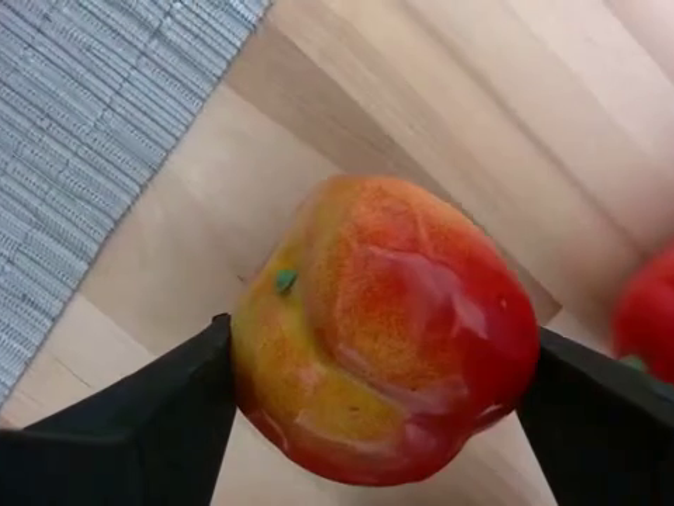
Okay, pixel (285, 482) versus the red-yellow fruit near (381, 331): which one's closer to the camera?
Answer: red-yellow fruit near (381, 331)
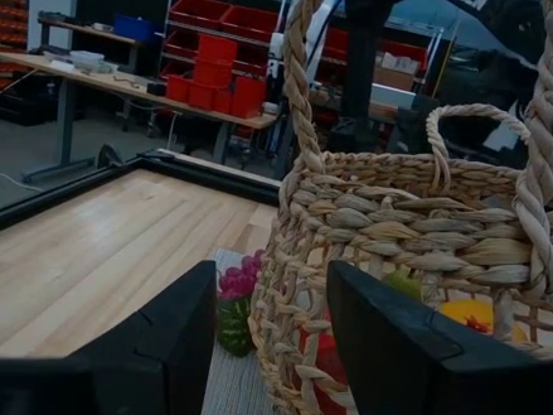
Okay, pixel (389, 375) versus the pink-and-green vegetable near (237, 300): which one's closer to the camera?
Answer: pixel (389, 375)
